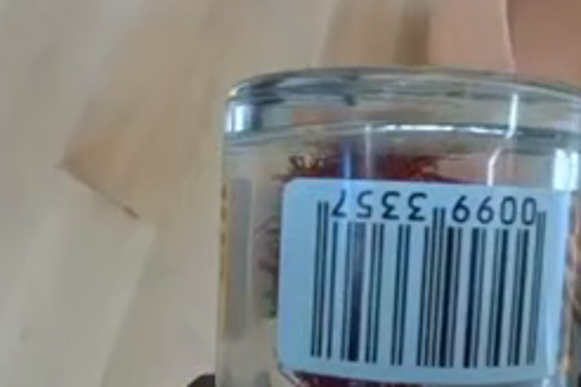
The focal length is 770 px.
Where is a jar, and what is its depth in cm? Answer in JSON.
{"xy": [409, 171], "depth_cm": 6.9}
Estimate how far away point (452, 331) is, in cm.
7.0
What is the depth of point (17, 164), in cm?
25.1
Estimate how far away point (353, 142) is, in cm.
7.0
